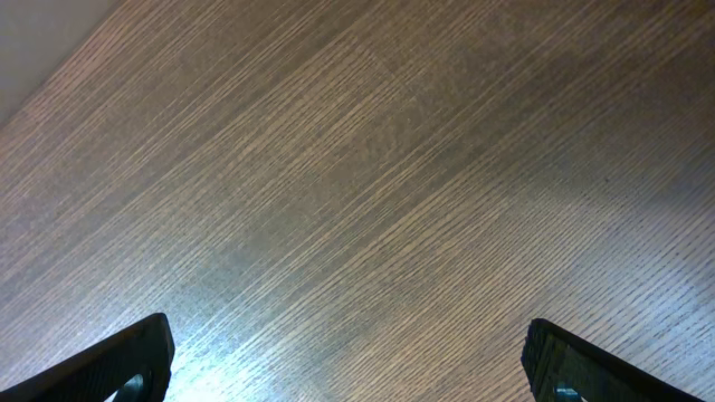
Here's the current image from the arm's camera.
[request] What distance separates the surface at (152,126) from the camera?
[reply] Roughly 10.0 in.
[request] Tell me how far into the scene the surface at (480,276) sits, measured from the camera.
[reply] Looks like 8.6 in.
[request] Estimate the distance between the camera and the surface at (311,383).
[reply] Roughly 9.0 in from the viewpoint.
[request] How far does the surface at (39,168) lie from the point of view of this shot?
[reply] That's 10.4 in.
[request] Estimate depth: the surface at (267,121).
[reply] About 9.5 in.
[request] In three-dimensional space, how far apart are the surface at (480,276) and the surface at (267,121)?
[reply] Approximately 6.6 in.
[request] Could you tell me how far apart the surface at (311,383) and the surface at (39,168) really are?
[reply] The distance is about 9.8 in.
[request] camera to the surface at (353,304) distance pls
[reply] The surface at (353,304) sits about 9.0 in away.
